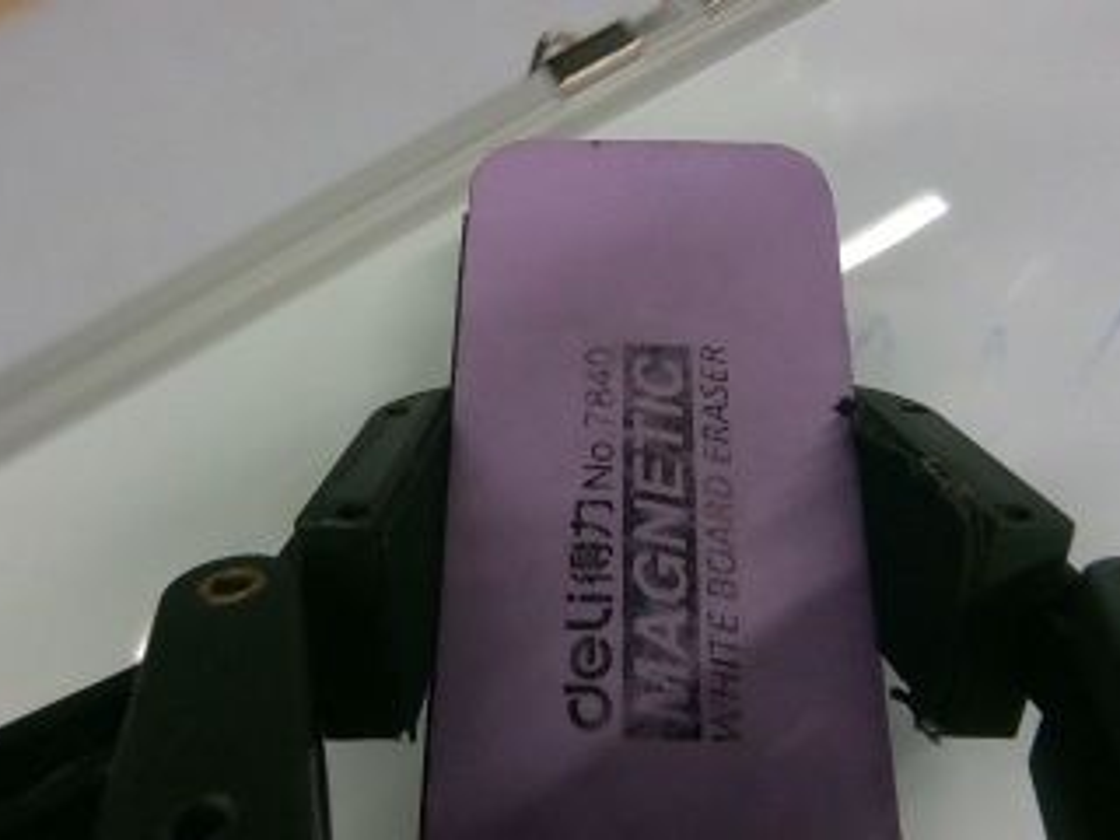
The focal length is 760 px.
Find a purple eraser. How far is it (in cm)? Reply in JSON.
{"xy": [659, 673], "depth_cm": 7.6}
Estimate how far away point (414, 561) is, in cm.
7.4
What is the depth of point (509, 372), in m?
0.09
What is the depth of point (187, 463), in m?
0.13
